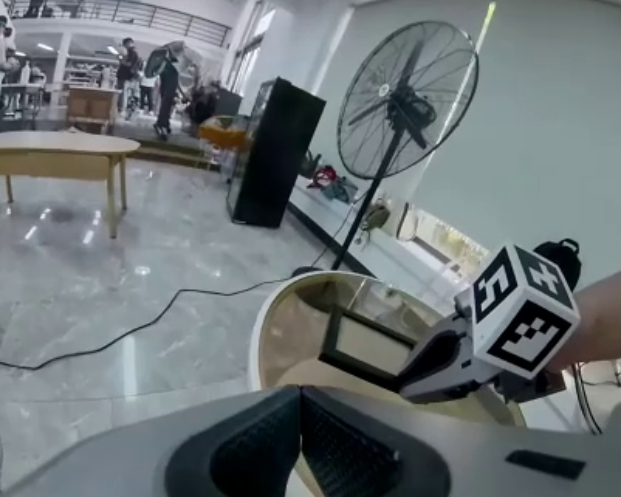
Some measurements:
nearer item, the spot at (121, 356) vs the spot at (79, 290)	the spot at (121, 356)
farther target (the spot at (265, 127), the spot at (327, 61))	the spot at (327, 61)
nearer of the spot at (435, 211) and the spot at (338, 167)	the spot at (435, 211)
the spot at (231, 138) camera distance	2.07 meters
estimated 3D distance, the spot at (265, 127) to the spot at (435, 211)	1.26 meters
Distance (the spot at (327, 61), the spot at (121, 356))	3.32 meters
